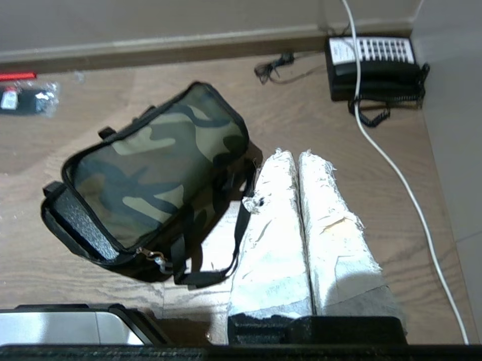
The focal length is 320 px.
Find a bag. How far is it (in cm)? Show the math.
Location: (136, 206)
Edges: (95, 263), (247, 132)
Apparent size = sqrt((247 - 95)**2 + (263 - 132)**2) = 201 px
True size ~ 35.3 cm
Depth = focal length * true size / apparent size = 320 * 35.3 / 201 = 56.2 cm
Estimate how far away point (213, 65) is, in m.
0.852
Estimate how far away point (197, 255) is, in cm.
68.2
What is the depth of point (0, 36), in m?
0.768
